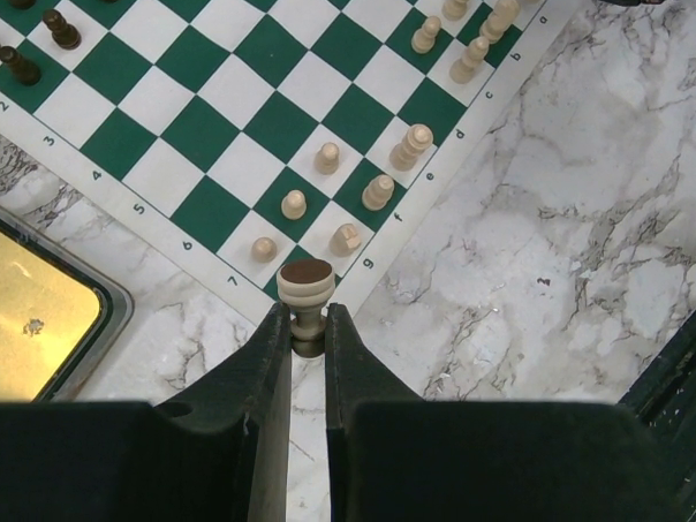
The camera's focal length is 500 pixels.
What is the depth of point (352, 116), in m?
0.337
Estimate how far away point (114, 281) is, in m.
0.307
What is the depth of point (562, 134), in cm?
35.3
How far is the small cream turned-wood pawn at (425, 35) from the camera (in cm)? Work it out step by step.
True size ~ 2.6 cm
Endpoints: (419, 52), (433, 16)
Size in the image = sqrt((433 - 419)**2 + (52 - 16)**2) = 39 px
Distance from the camera = focal length * true size / size in the image = 500 * 2.6 / 39 = 33.3 cm
